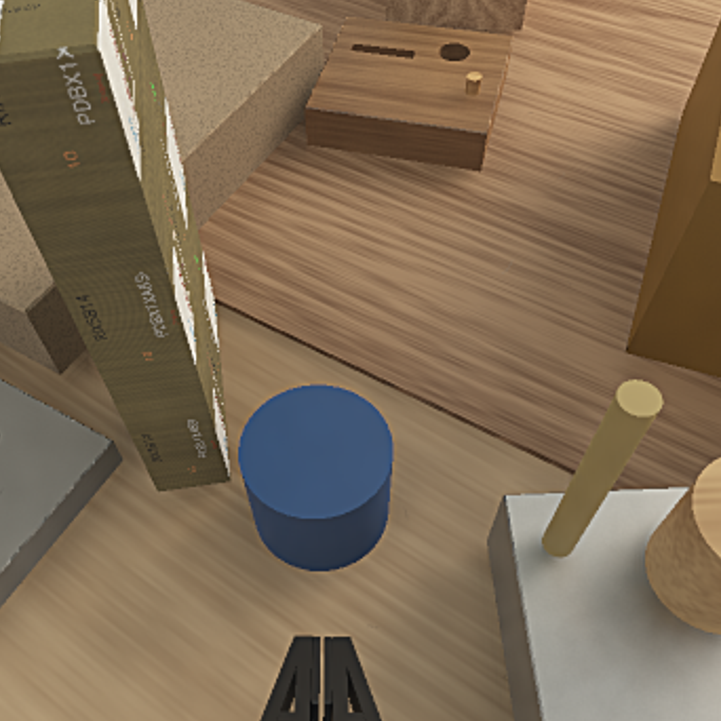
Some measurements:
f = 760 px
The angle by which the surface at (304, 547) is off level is 90 degrees.
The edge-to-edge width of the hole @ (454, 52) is 0.013 meters.
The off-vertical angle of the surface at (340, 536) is 0 degrees.
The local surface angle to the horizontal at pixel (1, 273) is 0 degrees.
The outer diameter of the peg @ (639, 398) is 0.008 meters.
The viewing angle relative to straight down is 37 degrees.
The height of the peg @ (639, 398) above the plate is 0.065 meters.
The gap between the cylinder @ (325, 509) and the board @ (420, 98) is 0.141 meters.
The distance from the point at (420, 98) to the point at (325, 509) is 0.196 meters.
